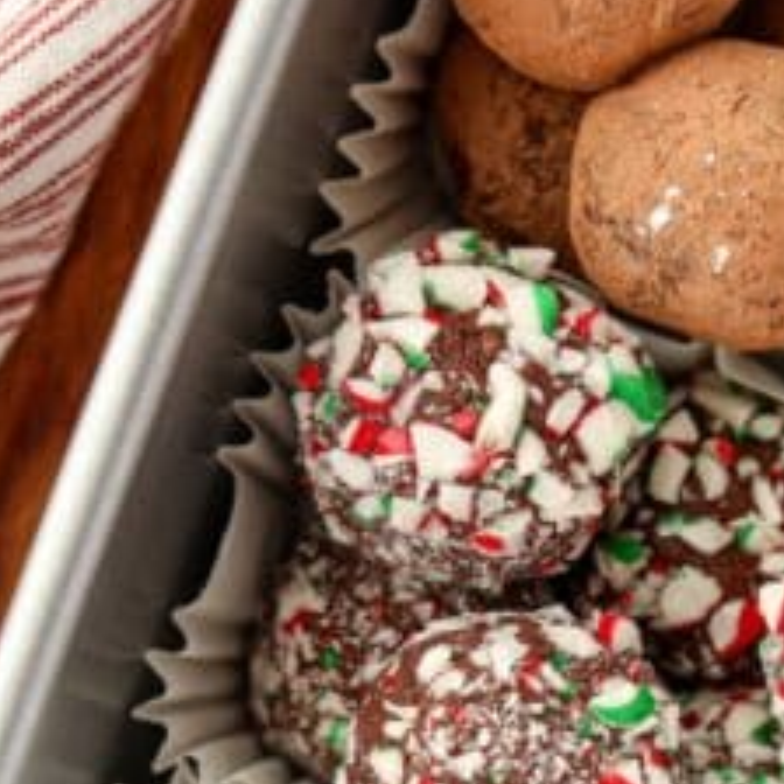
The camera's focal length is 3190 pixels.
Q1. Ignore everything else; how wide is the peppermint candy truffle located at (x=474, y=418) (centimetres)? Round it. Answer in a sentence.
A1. The real-world width of the peppermint candy truffle located at (x=474, y=418) is close to 3 centimetres.

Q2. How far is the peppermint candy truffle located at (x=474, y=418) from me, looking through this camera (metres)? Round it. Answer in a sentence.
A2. Seen from the camera, the peppermint candy truffle located at (x=474, y=418) lies at a depth of 0.29 metres.

